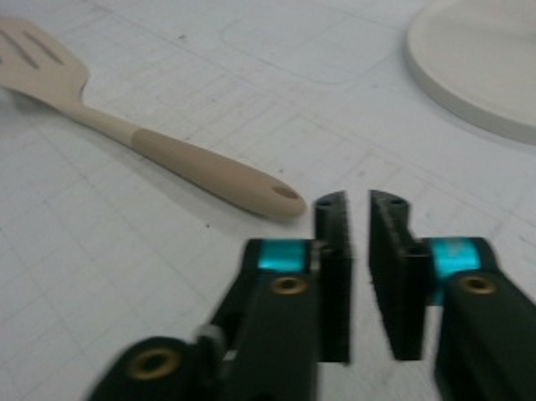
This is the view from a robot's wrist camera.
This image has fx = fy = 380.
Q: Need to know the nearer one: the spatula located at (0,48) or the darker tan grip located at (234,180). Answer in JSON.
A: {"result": "darker tan grip"}
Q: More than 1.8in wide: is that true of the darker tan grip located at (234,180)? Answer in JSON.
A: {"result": false}
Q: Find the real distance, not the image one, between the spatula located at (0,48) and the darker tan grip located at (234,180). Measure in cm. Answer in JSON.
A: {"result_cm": 26.0}
